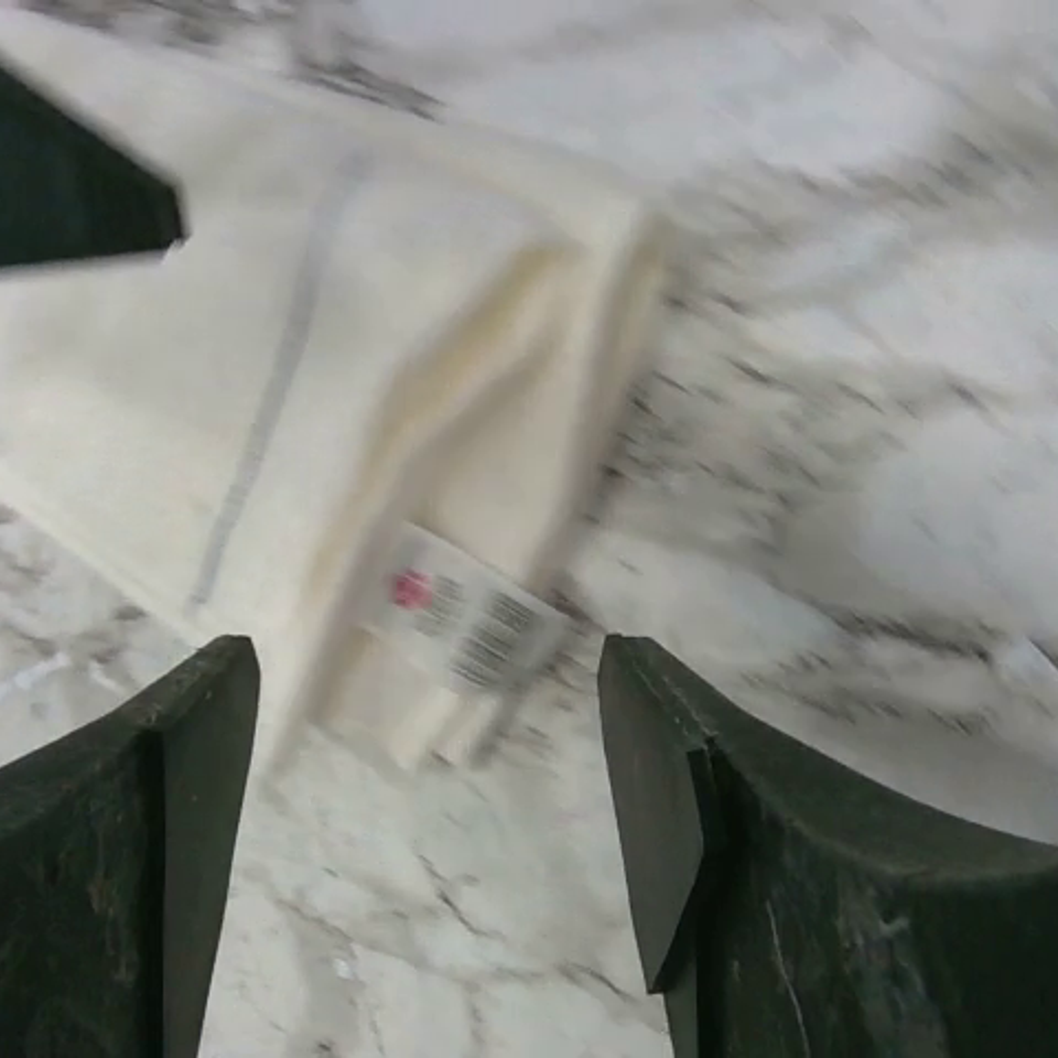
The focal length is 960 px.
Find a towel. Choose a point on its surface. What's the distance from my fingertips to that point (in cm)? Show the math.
Where the fingertips would meet: pixel (430, 653), depth ≈ 14.9 cm
Towel: pixel (294, 408), depth ≈ 28.1 cm
Forward = object depth - fingertip depth = 28.1 - 14.9 = 13.2 cm
Right of the fingertips ≈ -4.6 cm
Down from the fingertips ≈ -5.6 cm
Distance = √(forward² + right² + down²) = √(13.2² + (-4.6)² + (-5.6)²) = 15.1 cm
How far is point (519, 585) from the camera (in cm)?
24.2
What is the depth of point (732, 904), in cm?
8.0
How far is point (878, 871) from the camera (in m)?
0.06
